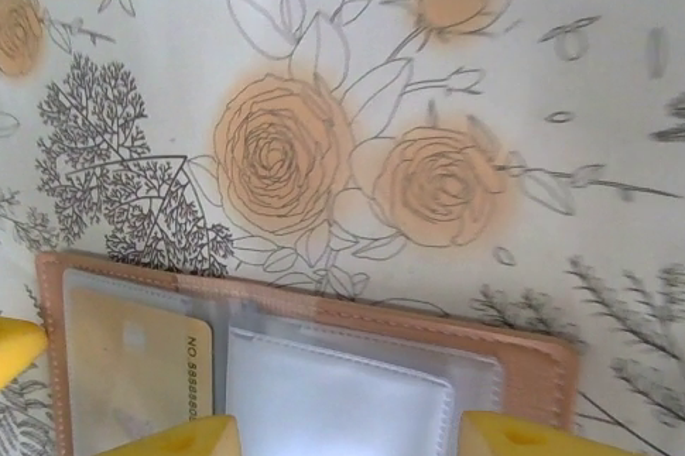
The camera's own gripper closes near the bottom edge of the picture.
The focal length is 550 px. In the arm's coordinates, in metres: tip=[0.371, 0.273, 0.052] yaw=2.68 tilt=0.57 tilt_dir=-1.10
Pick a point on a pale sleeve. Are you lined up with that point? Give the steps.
Pale sleeve: pixel (325, 405)
Going straight down, the gripper lands at: (419, 370)
Gap right in the image ~ -0.023 m
Gap up in the image ~ -0.012 m
Image right, in the arm's axes = (cos(yaw), sin(yaw)) = (cos(2.68), sin(2.68)) = (-0.895, 0.445)
Image up, in the arm's axes = (-sin(yaw), cos(yaw)) = (-0.445, -0.895)
Move = gap right * image right + gap up * image up = -0.023 * (-0.895, 0.445) + (-0.012) * (-0.445, -0.895) = (0.026, 0.001) m
Target = tip + move = (0.371, 0.273) + (0.026, 0.001) = (0.397, 0.274) m
Distance to move = sqrt(0.026**2 + 0.001**2) = 0.026 m
Lined up (within 0.02 m)? 0.026 >= 0.02, so no
